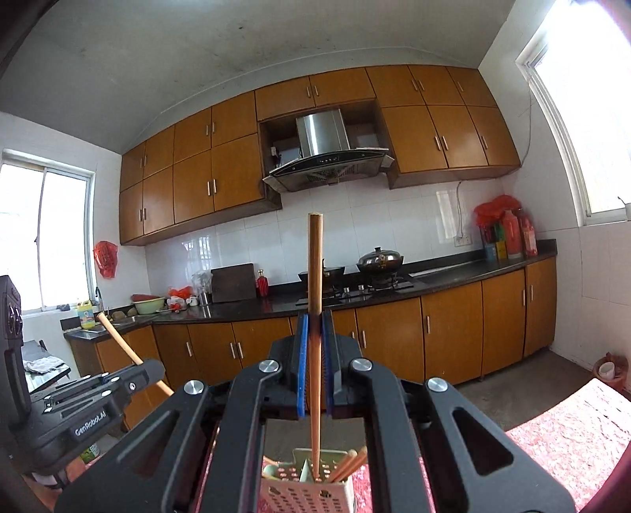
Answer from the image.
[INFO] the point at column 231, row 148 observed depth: 1.65m.
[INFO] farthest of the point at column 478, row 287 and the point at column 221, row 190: The point at column 221, row 190.
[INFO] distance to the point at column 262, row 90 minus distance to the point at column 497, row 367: 0.43m.
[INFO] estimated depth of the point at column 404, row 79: 1.46m.
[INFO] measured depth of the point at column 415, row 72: 1.44m.
